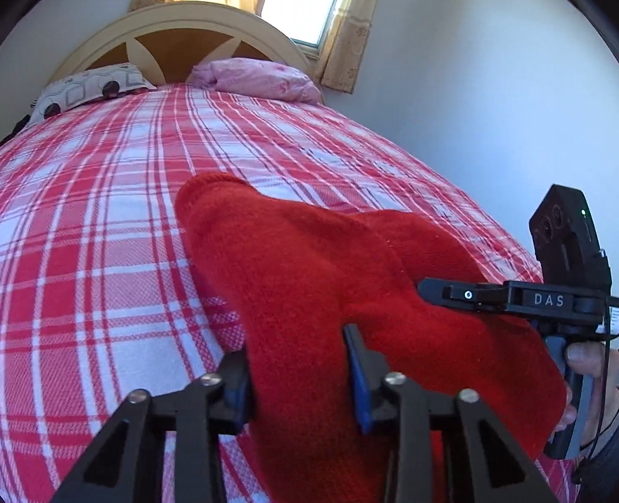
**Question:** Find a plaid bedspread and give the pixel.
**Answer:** (88,243)

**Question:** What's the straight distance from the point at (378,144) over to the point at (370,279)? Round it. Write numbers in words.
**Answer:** Seventy centimetres.

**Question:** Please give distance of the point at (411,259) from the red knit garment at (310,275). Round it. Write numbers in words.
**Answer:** Ten centimetres.

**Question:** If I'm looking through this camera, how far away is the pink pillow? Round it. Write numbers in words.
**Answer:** Eighty-nine centimetres.

